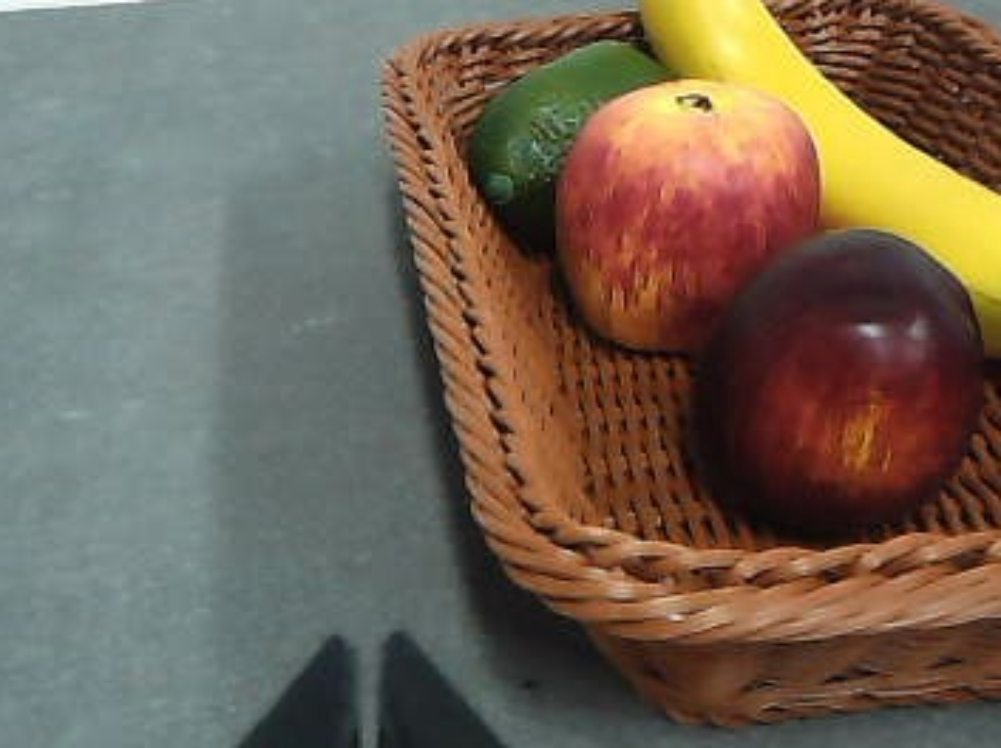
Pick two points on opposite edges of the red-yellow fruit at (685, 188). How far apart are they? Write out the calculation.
Actual size ≈ 7.3 cm
Opposite edges: (575, 301), (774, 99)
Apparent size = √((774 - 575)² + (301 - 99)²) = 284 px
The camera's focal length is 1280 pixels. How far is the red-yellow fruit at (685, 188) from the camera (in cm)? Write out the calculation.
Depth = focal length × actual size / apparent size = 1280 × 7.3 / 284 = 32.9 cm
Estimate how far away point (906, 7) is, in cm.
43.6
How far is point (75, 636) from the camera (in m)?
0.29
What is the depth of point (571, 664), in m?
0.28
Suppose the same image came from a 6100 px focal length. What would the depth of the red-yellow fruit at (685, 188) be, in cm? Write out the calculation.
Depth = focal length × actual size / apparent size = 6100 × 7.3 / 284 = 156.8 cm
